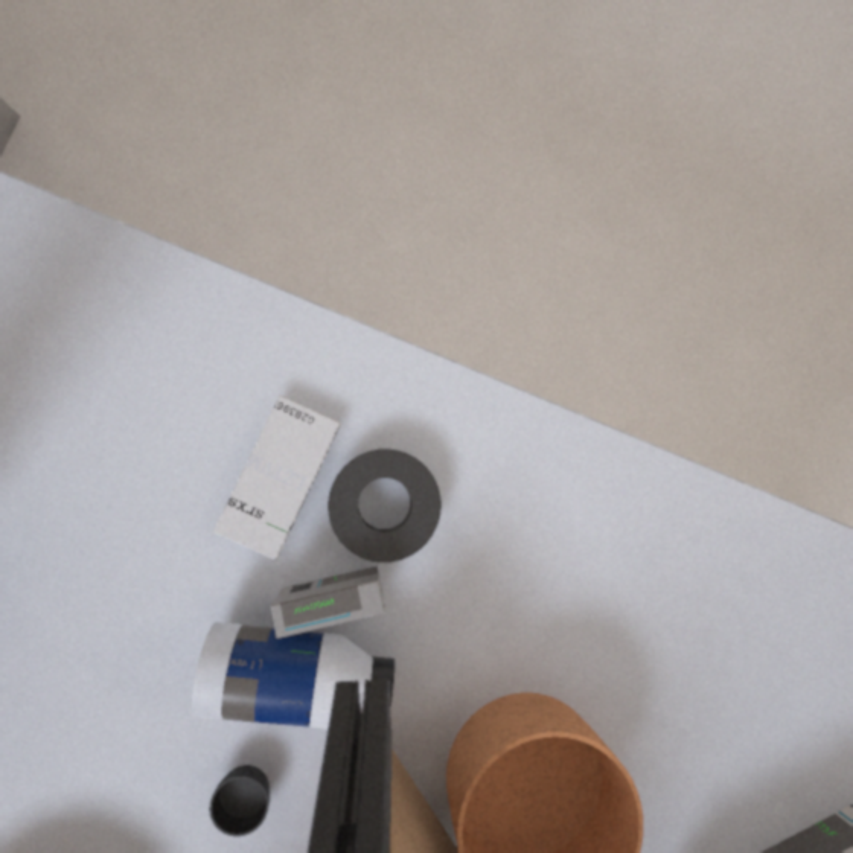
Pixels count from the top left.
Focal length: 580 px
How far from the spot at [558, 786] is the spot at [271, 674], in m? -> 0.193 meters
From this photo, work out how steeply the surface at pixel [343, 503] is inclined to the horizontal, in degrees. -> 0°
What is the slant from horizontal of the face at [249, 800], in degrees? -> 0°
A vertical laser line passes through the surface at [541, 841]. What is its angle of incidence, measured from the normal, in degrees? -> 0°
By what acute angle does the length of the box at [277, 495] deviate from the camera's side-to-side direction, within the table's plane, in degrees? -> 65°
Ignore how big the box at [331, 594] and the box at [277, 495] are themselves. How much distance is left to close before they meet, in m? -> 0.018 meters
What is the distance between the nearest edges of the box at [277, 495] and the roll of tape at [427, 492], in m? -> 0.011 meters
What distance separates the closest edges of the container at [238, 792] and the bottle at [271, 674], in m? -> 0.036 meters
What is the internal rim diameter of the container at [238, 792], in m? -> 0.030 meters
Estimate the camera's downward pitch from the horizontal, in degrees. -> 84°
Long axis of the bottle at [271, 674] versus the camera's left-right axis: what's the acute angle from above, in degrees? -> 8°
